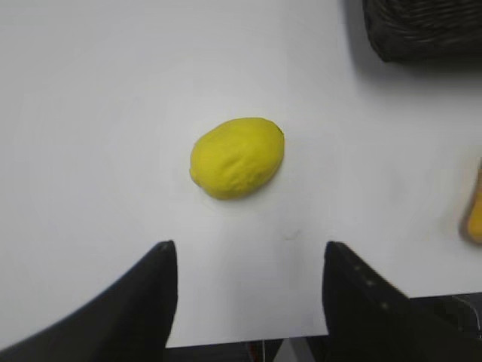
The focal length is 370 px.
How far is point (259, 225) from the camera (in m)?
0.345
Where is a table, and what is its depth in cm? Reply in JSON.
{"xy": [90, 112], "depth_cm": 36.7}
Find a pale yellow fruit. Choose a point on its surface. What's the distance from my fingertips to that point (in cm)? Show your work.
Where the fingertips would meet: pixel (250, 270), depth ≈ 12.0 cm
Pale yellow fruit: pixel (237, 158), depth ≈ 29.3 cm
Ahead = object depth − fingertip depth = 29.3 − 12.0 = 17.3 cm
Right of the fingertips ≈ -0.7 cm
Down from the fingertips ≈ -4.2 cm
Distance = √(ahead² + right² + down²) = √(17.3² + (-0.7)² + (-4.2)²) = 17.8 cm
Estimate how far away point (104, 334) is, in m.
0.069
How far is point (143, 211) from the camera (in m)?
0.352
